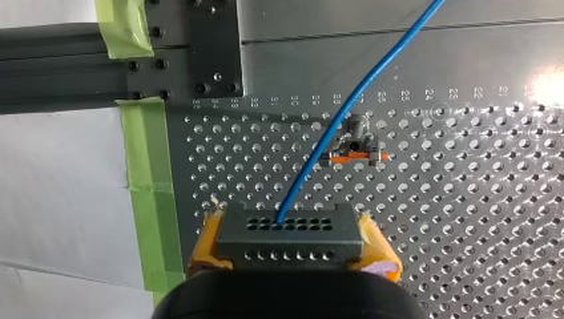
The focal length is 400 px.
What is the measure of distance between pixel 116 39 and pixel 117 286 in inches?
10.91

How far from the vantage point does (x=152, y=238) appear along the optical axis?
44.5cm

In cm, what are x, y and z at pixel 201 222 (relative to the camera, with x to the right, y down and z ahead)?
(-8.8, 5.6, 42.8)

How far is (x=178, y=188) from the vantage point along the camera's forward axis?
0.424 m

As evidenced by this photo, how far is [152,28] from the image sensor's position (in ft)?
1.281

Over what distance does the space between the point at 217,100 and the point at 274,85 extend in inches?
2.34

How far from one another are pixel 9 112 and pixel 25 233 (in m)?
0.145

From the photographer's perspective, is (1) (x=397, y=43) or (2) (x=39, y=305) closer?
(1) (x=397, y=43)

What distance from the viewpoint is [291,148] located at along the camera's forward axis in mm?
390

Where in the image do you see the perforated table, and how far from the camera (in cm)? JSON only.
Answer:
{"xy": [467, 219], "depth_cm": 37.2}

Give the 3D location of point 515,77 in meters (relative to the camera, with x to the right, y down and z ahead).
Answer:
(0.195, -0.078, 0.338)

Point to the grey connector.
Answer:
(289, 230)

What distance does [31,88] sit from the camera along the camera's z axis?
1.453 ft

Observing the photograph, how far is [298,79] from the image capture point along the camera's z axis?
0.374 metres

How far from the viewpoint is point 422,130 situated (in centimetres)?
36.2

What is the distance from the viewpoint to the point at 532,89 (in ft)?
1.108

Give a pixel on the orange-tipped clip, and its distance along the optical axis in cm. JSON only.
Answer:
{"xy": [353, 154], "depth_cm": 22.1}

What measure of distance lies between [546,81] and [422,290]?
0.218m

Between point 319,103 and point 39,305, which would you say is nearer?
point 319,103

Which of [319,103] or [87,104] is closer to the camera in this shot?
[319,103]

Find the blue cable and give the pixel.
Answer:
(298,181)
